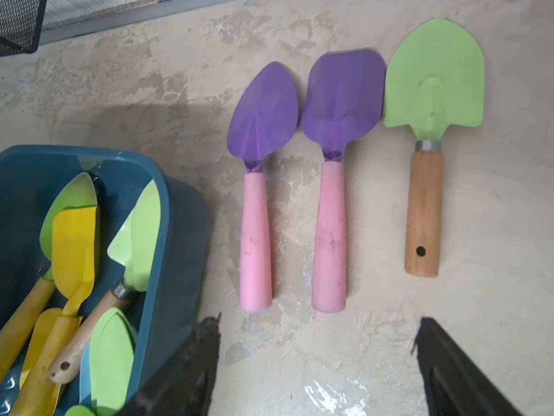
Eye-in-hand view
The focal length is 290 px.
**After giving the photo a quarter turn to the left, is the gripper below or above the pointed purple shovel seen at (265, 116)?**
above

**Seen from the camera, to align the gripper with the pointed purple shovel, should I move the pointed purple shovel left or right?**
right

